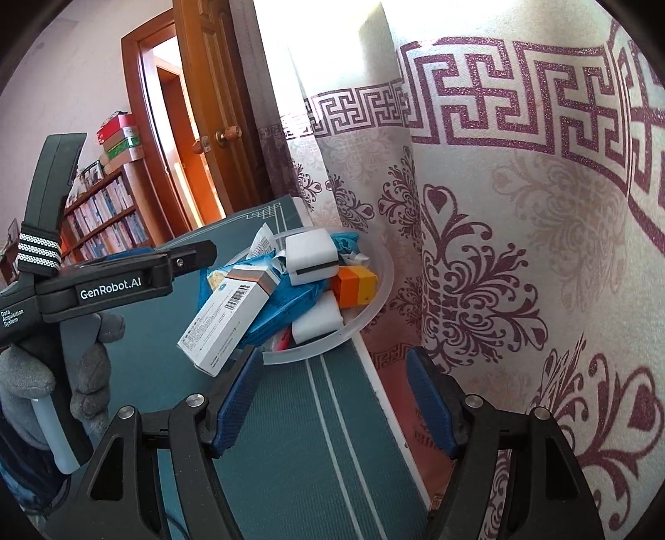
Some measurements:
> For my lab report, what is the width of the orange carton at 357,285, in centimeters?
4.6 centimeters
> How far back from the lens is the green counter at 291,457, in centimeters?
16.1 centimeters
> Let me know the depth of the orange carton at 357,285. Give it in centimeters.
25.1 centimeters
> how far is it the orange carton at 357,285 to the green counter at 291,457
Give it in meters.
0.169 meters
